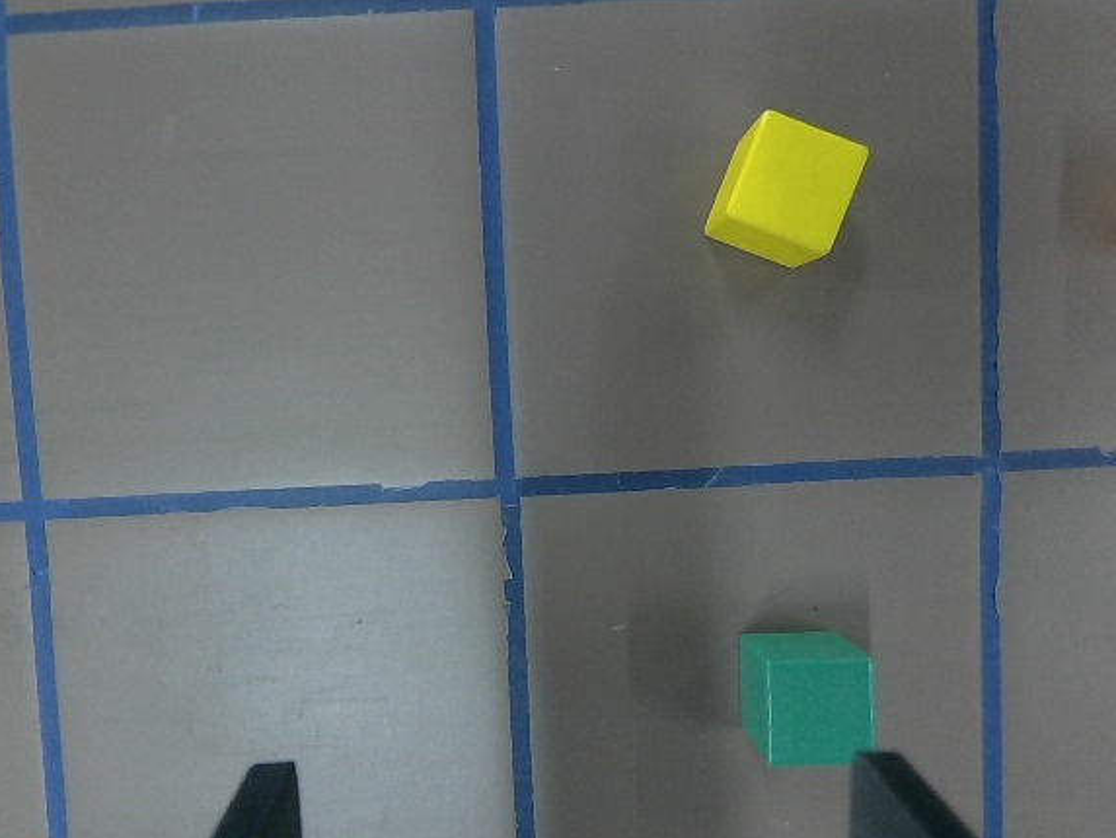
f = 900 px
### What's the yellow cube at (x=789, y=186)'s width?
0.053m

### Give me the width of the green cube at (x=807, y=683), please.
0.060m

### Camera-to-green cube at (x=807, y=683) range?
0.408m

